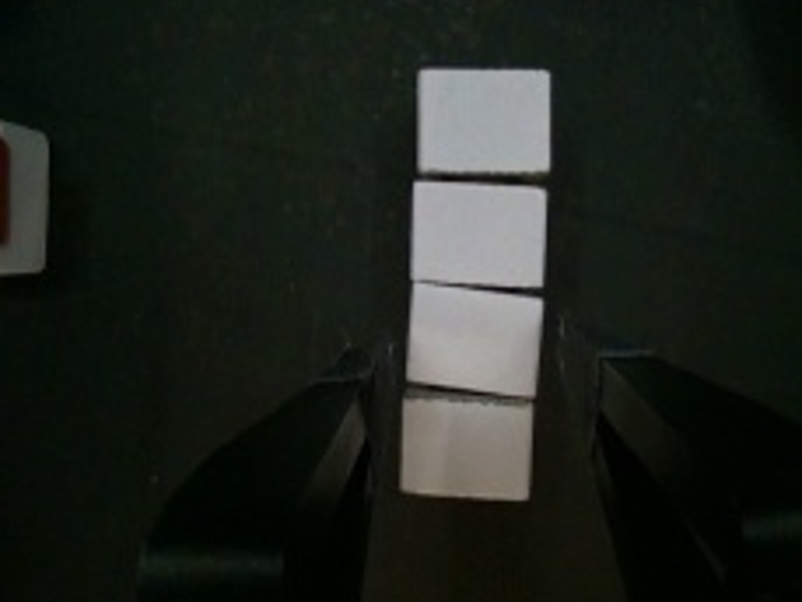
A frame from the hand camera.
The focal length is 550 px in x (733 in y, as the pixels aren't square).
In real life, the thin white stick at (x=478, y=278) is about 3.7 cm long.
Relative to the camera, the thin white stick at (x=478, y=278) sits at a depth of 15.4 cm.
